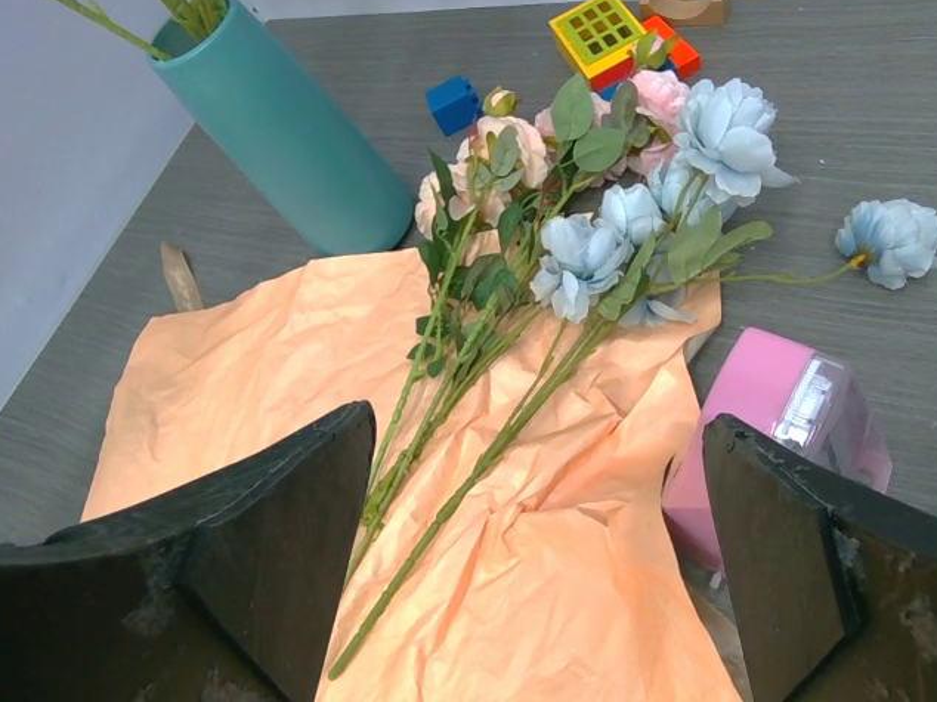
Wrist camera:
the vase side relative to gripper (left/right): left
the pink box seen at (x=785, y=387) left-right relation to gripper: right
